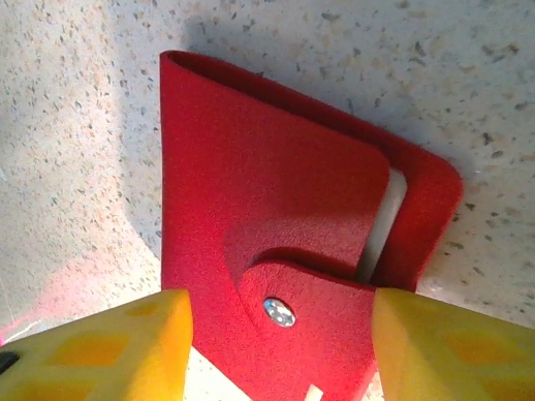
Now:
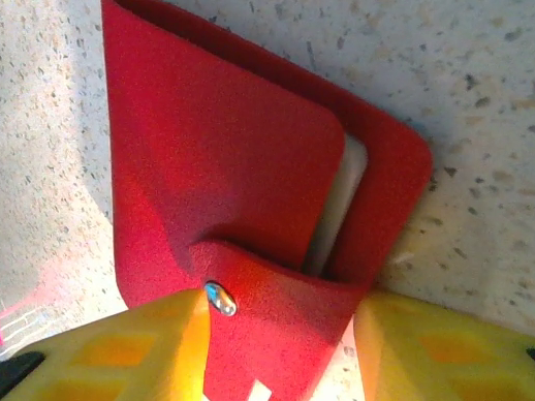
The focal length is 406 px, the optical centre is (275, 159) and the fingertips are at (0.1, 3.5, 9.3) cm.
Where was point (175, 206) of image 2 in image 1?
[231, 232]
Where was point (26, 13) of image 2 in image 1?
[66, 54]
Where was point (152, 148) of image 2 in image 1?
[208, 182]
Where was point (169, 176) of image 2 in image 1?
[225, 206]
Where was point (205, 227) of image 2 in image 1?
[261, 249]
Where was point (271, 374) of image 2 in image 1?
[324, 377]
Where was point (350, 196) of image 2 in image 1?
[393, 219]
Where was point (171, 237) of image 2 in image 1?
[227, 258]
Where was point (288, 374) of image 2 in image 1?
[340, 376]
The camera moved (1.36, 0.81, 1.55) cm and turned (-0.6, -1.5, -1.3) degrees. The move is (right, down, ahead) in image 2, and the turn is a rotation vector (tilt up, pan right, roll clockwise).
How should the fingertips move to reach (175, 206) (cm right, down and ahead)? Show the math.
Match in image 1: (231, 232)
Lens distortion: small
With the camera's turn undone = (231, 232) rotated by (0.6, 1.5, 1.3) degrees = (240, 227)
Shift in x = 240 - 175 = 65 px
Pixels from centre = 240 - 275 = -35 px
Depth = (focal length * move right - pixels from centre * move ahead) / shift = (406 * 1.36 - (-35) * 1.55) / 65 = (552.16 - (-54.25)) / 65 = 606.41 / 65 = 9.3 cm
Right of the camera = (x - centre x) * depth / focal length = (175 - 275) * 9.3 / 406 = -2.3 cm
Down from the camera = (y - centre y) * depth / focal length = (206 - 159) * 9.3 / 406 = 1.1 cm
Offset = (right, down, depth) - fingertips = (-2.3, 1.1, 9.3) - (0.1, 3.5, 9.3) = (-2.4, -2.4, 0.0) cm
Is that point where the fingertips would close? no
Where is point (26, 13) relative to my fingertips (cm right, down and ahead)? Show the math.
Match in image 1: (66, 54)
Lens distortion: small
With the camera's turn undone = (66, 54) rotated by (0.6, 1.5, 1.3) degrees = (81, 46)
Shift in x = 81 - 26 = 55 px
Pixels from centre = 81 - 275 = -194 px
Depth = (focal length * move right - pixels from centre * move ahead) / shift = (406 * 1.36 - (-194) * 1.55) / 55 = (552.16 - (-300.7)) / 55 = 852.86 / 55 = 15.5 cm
Right of the camera = (x - centre x) * depth / focal length = (26 - 275) * 15.5 / 406 = -9.5 cm
Down from the camera = (y - centre y) * depth / focal length = (13 - 159) * 15.5 / 406 = -5.6 cm
Offset = (right, down, depth) - fingertips = (-9.5, -5.6, 15.5) - (0.1, 3.5, 9.3) = (-9.6, -9.1, 6.2) cm
Is that point where the fingertips would close? no
